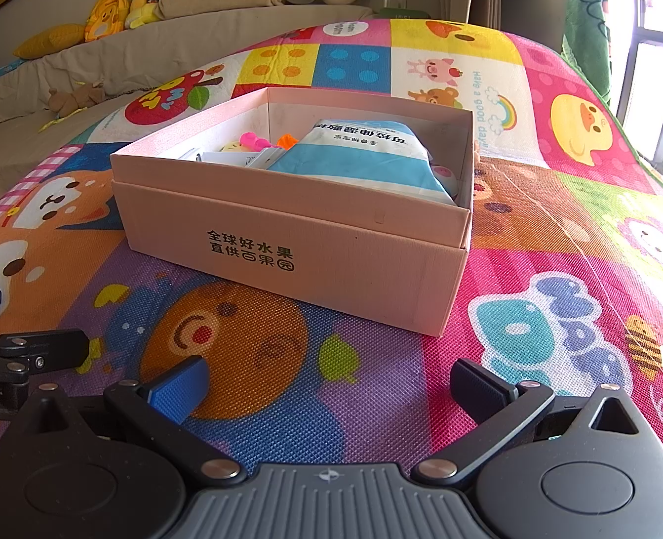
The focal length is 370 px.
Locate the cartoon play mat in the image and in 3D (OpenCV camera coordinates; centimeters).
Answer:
(546, 235), at (16.5, -2.6, 24.7)

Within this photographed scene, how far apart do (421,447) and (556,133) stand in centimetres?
46.7

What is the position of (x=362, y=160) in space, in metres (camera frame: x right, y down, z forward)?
(0.014, -0.048, 0.159)

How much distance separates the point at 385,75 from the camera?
42.9cm

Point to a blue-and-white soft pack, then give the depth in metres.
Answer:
(364, 156), 0.160 metres

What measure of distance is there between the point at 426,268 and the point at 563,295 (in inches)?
4.42

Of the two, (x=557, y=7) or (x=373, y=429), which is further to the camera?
(x=557, y=7)

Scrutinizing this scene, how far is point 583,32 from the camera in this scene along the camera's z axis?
915 millimetres

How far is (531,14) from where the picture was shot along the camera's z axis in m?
0.739

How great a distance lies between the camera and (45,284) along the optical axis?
194mm

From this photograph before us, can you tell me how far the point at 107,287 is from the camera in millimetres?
193

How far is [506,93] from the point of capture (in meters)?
0.419

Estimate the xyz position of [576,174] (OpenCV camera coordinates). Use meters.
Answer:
(0.307, -0.119, 0.376)

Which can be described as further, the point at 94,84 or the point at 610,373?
the point at 94,84

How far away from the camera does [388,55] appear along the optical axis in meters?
0.442

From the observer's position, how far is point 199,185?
16.7cm

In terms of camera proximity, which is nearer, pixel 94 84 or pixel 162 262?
pixel 162 262

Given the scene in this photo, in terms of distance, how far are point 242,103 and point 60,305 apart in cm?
21.8

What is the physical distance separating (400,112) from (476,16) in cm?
61.4

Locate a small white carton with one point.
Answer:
(235,157)
